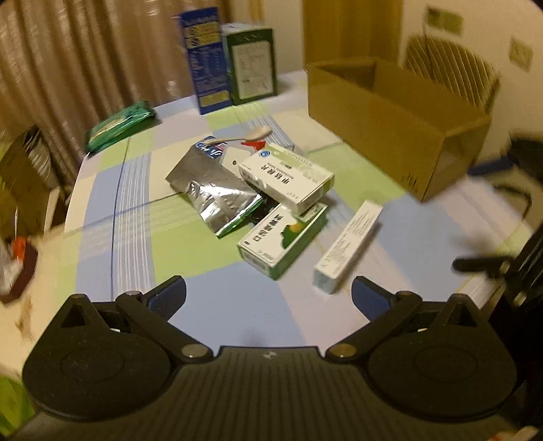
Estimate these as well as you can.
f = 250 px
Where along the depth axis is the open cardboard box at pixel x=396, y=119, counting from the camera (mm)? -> Roughly 330 millimetres
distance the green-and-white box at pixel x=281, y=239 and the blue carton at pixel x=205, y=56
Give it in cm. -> Roughly 50.3 centimetres
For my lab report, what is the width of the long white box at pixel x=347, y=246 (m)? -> Roughly 0.031 metres
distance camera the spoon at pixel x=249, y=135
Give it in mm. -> Roughly 533 millimetres
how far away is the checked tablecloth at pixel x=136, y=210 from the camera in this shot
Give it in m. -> Roughly 0.413 metres
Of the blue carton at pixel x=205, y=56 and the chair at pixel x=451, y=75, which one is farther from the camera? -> The chair
